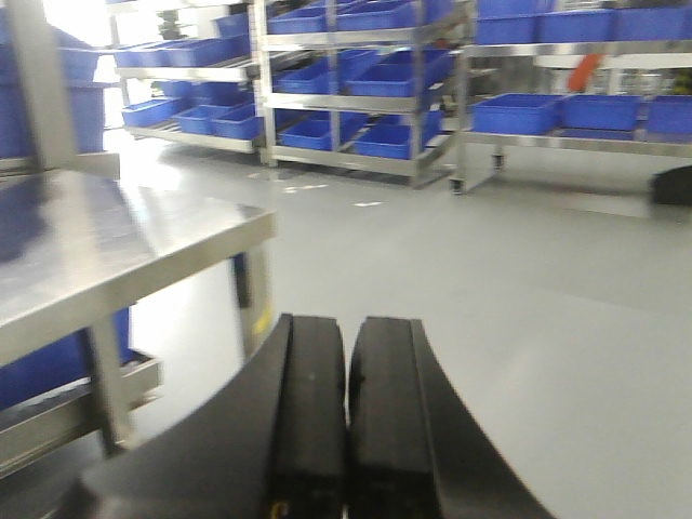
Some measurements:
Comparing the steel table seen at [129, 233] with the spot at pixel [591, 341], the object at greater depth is the spot at pixel [591, 341].
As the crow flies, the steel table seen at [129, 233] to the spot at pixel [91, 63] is 0.67 m.
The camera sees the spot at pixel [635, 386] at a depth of 1.47 m.
